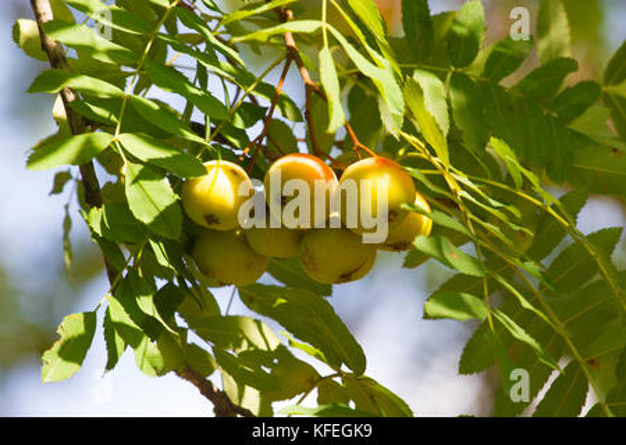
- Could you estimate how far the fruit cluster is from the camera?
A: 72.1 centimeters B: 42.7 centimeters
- B: 42.7 centimeters
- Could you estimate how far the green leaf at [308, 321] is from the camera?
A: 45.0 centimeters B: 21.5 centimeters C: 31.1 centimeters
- A: 45.0 centimeters
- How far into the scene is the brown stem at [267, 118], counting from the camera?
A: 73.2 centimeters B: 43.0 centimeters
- B: 43.0 centimeters
